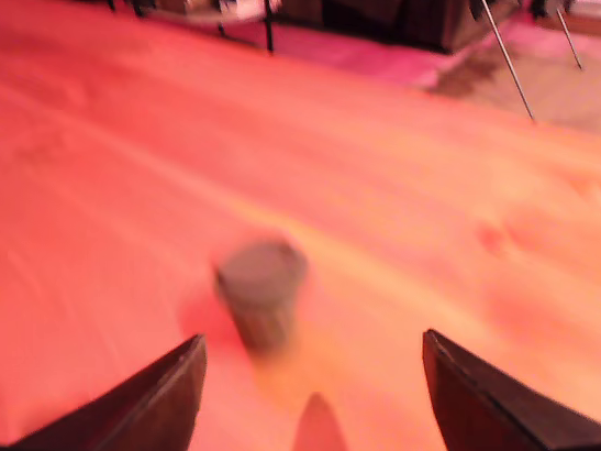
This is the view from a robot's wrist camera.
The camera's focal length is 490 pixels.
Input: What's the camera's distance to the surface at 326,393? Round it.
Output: Approximately 18 cm.
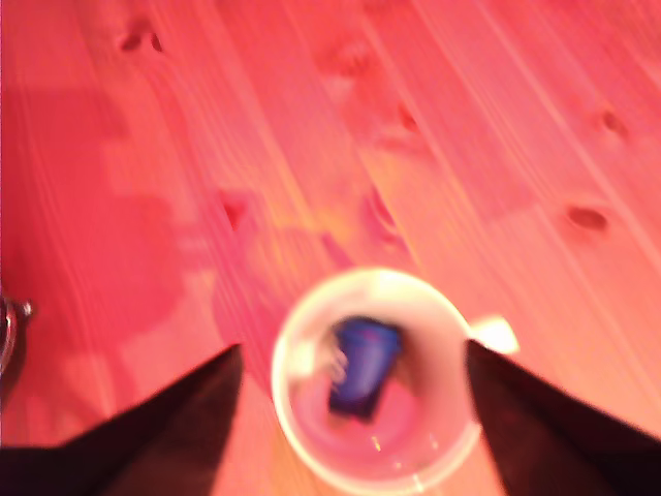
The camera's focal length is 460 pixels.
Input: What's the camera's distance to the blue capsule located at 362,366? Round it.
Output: Approximately 22 cm.
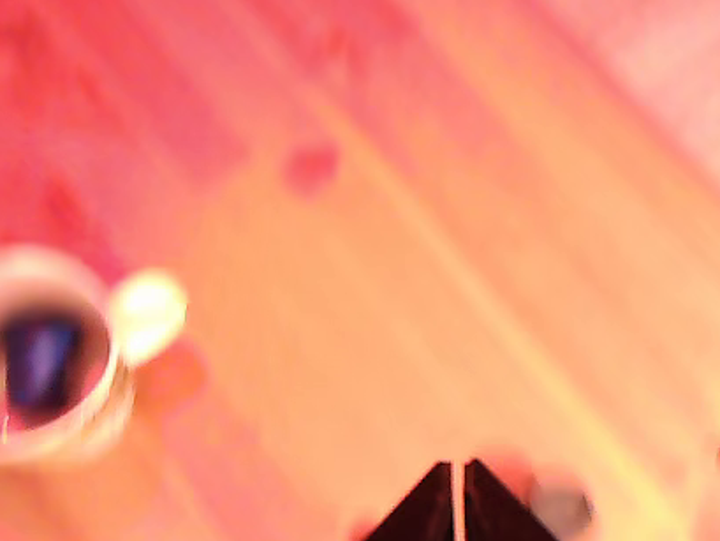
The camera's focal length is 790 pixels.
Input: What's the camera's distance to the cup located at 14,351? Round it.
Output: Approximately 37 cm.
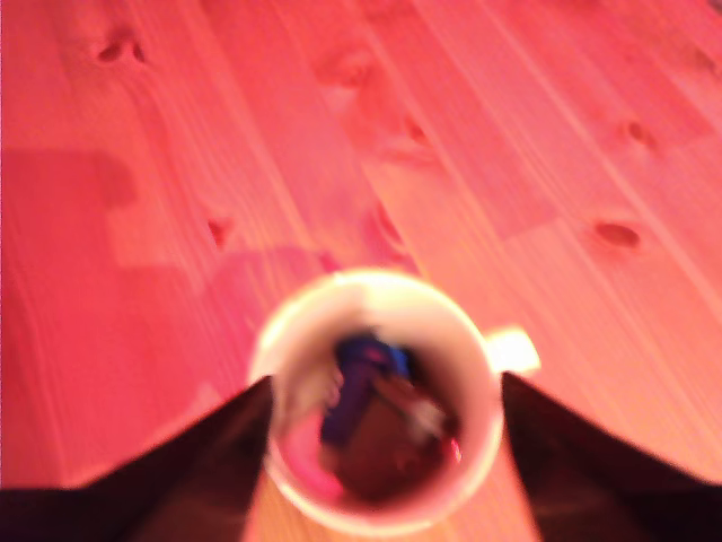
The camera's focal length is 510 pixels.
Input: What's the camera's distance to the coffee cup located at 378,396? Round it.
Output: Approximately 20 cm.
